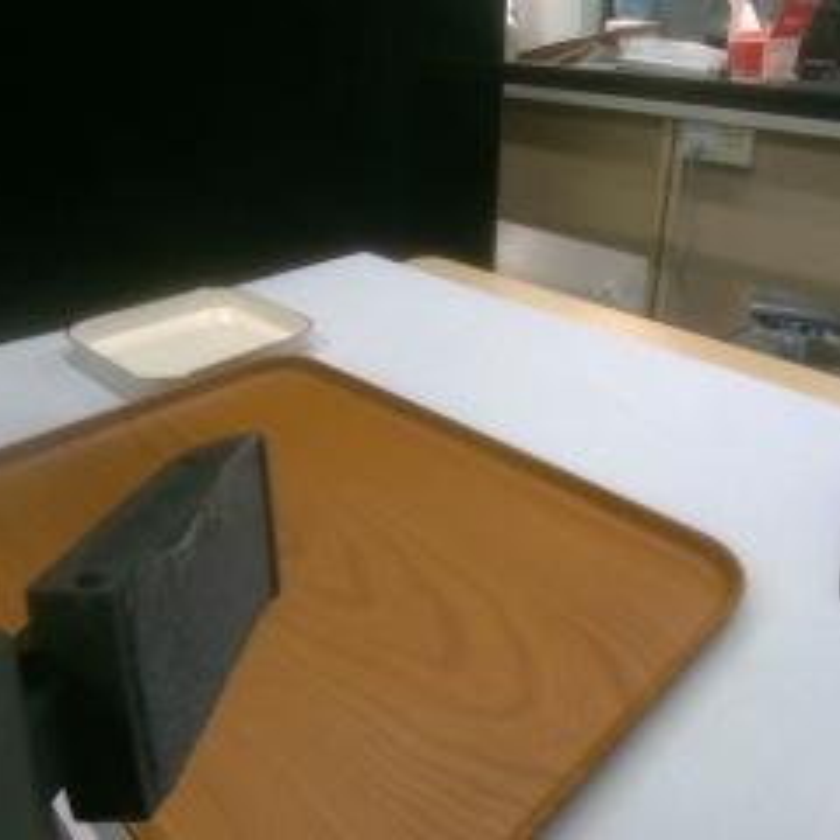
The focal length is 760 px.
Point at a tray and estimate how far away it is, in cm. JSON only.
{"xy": [498, 607], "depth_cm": 34.6}
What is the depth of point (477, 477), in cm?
44.1
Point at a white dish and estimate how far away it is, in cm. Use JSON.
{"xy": [152, 344], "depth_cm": 61.3}
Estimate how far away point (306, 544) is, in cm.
38.4
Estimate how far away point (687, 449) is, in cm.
47.9
